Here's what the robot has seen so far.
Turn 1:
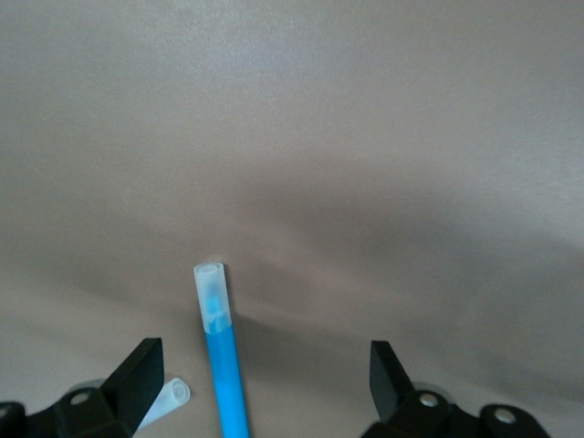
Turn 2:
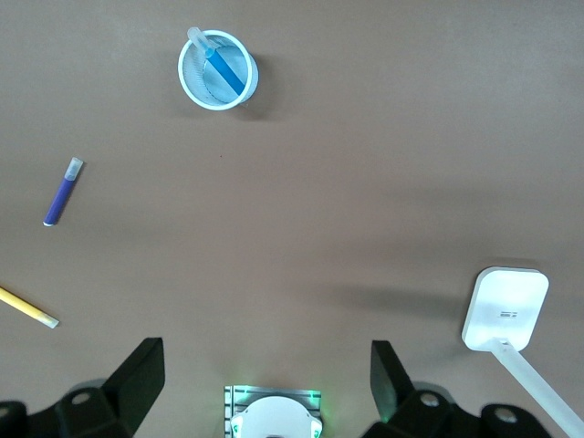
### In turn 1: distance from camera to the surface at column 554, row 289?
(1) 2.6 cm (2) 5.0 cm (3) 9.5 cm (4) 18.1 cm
(4) 18.1 cm

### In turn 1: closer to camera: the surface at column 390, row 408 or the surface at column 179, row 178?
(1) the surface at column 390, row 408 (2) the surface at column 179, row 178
(1) the surface at column 390, row 408

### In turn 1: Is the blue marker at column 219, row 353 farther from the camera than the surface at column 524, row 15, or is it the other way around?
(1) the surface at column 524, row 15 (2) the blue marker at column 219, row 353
(2) the blue marker at column 219, row 353

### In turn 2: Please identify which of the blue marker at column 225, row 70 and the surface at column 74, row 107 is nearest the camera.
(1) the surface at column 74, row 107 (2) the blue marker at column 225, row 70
(2) the blue marker at column 225, row 70

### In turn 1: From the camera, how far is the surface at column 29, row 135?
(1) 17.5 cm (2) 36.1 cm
(1) 17.5 cm

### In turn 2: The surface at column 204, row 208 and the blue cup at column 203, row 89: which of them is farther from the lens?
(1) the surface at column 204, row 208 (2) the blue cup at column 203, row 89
(1) the surface at column 204, row 208

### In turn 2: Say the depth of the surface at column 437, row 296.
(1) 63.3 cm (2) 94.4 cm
(1) 63.3 cm

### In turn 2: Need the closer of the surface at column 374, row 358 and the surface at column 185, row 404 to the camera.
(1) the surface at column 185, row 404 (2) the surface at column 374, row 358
(2) the surface at column 374, row 358

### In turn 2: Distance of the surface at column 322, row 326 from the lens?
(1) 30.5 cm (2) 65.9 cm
(2) 65.9 cm

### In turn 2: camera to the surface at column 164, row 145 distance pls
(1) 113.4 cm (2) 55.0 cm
(2) 55.0 cm

